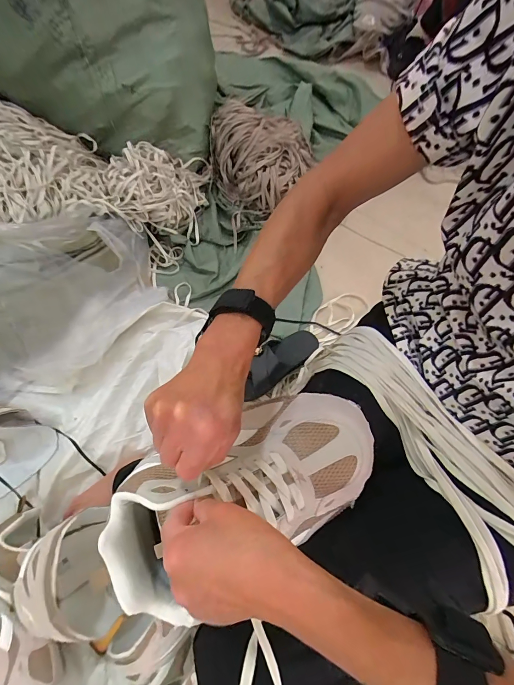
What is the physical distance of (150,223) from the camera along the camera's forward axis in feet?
2.662

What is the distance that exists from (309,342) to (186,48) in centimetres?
74.8

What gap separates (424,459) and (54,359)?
2.214 feet

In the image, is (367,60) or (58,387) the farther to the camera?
(367,60)

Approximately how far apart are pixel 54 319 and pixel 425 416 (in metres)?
0.676

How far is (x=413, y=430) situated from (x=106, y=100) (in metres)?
0.881

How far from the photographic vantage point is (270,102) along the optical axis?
1039 mm

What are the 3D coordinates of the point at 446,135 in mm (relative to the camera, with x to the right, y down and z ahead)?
(129, -140, 236)

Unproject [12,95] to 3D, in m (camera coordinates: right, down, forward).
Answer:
(-0.561, -0.561, 0.770)

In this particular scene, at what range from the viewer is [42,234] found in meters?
0.608

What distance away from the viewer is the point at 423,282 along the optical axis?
36.6 centimetres

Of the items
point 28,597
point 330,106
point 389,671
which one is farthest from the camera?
point 330,106

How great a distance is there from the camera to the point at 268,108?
3.357 feet

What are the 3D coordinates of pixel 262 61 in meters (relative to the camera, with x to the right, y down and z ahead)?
(0.015, -0.953, 1.181)

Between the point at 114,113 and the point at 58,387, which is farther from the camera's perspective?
the point at 114,113

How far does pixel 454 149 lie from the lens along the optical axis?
239mm

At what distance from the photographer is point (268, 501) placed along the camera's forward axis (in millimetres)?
283

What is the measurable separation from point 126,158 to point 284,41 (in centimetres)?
81.3

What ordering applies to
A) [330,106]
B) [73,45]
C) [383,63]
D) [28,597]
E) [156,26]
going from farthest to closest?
[383,63] → [330,106] → [156,26] → [73,45] → [28,597]

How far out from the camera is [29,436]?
0.633 metres

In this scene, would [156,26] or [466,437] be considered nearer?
[466,437]

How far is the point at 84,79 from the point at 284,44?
79.3 centimetres

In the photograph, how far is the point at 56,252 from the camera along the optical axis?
2.084 feet
